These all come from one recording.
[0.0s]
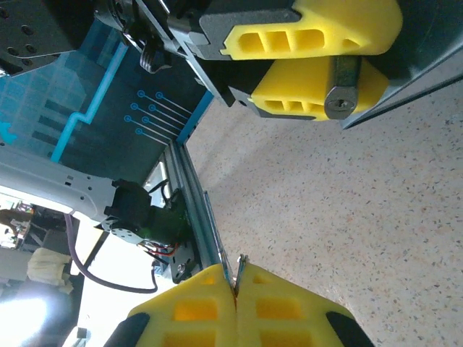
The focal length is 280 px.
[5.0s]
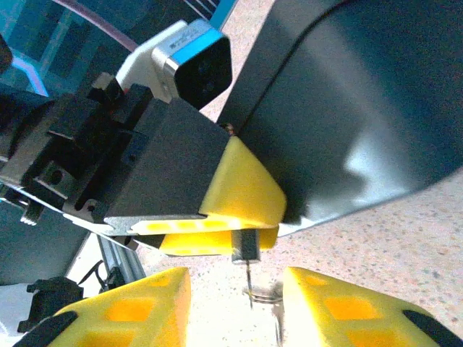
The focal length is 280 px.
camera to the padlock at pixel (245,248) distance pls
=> 12.5cm
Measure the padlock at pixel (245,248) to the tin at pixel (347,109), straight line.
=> 7.1cm
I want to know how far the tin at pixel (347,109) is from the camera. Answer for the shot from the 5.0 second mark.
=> 9.0cm
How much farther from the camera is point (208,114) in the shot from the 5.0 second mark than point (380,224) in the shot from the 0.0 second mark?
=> 25.3cm
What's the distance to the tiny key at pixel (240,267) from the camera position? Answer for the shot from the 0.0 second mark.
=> 8.7cm
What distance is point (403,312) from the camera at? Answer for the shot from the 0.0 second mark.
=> 21.1cm
